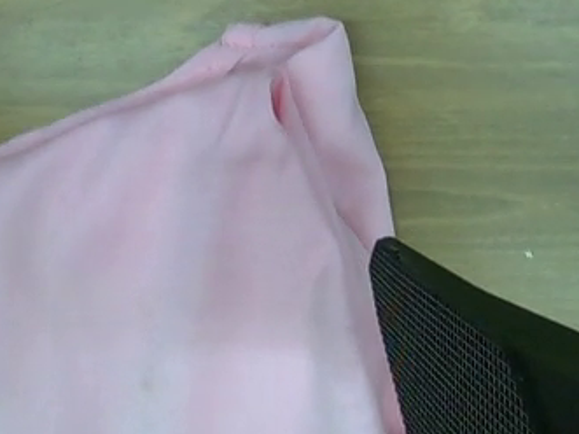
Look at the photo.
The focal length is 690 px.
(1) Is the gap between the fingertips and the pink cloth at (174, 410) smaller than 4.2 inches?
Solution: no
